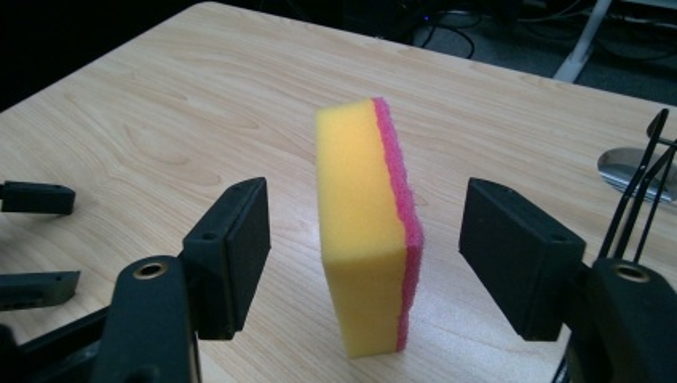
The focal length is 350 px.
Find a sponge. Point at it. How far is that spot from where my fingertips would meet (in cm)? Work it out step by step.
Where the fingertips would meet: pixel (365, 211), depth: about 11.2 cm
Sponge: pixel (369, 225), depth: about 9.9 cm
Ahead = object depth - fingertip depth = 9.9 - 11.2 = -1.3 cm
Right of the fingertips: about 0.0 cm
Down from the fingertips: about 0.3 cm
Distance = sqrt(ahead^2 + right^2 + down^2) = sqrt((-1.3)^2 + 0.0^2 + 0.3^2) = 1.3 cm
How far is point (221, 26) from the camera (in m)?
0.445
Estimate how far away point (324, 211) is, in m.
0.106
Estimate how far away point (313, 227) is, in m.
0.235
